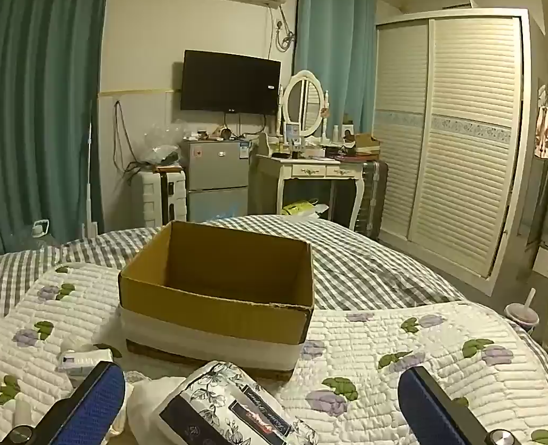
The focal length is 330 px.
Operator: Estimate the distance from the camera to pixel (x=62, y=295). Report lengths in meters. Roughly is fine. Number only.
Robot: 0.4
Operator: Of pixel (x=303, y=294) and pixel (x=292, y=80), which one is farther from the camera?
Robot: pixel (x=292, y=80)
Operator: Where along the depth axis is pixel (x=120, y=53), counting from the camera (meters)? Roughly is fine. Number only.
Robot: 1.8
Operator: How far does pixel (x=412, y=90) lie from the point of view of this shot (meters)? Roughly is fine. Number only.
Robot: 2.4
